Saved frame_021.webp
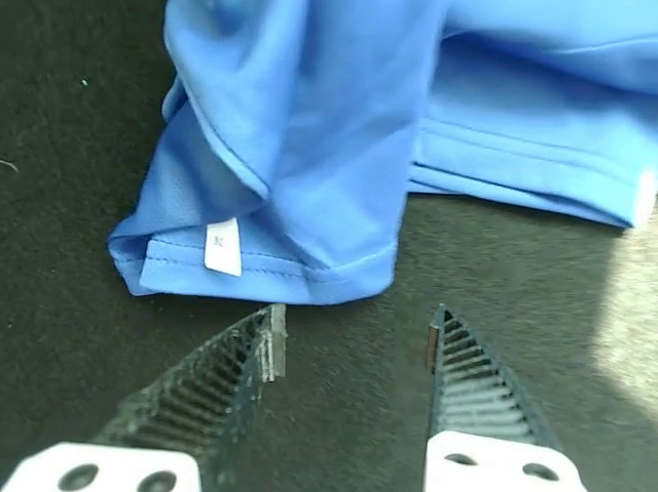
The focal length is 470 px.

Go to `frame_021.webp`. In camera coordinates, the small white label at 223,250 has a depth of 147 millimeters.
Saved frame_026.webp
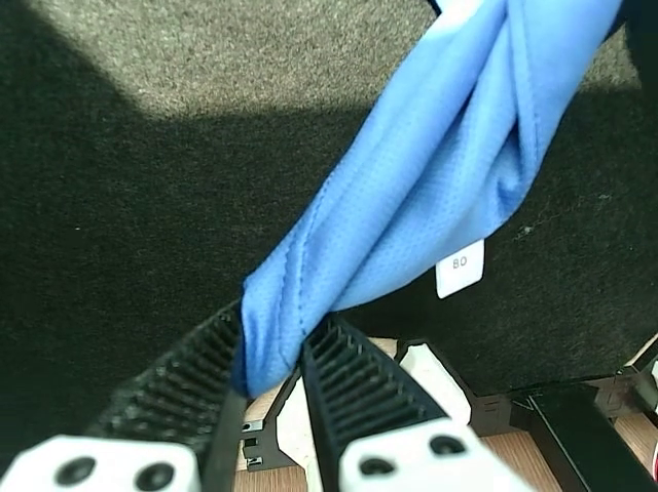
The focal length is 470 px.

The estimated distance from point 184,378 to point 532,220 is 184 millimeters.
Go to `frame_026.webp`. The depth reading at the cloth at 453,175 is 128 millimeters.
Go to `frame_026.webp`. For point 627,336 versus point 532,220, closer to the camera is point 532,220.
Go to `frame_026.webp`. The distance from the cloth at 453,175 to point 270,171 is 90 millimeters.
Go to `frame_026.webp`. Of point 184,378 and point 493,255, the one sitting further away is point 493,255.
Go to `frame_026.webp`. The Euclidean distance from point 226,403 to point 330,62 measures 133 millimeters.
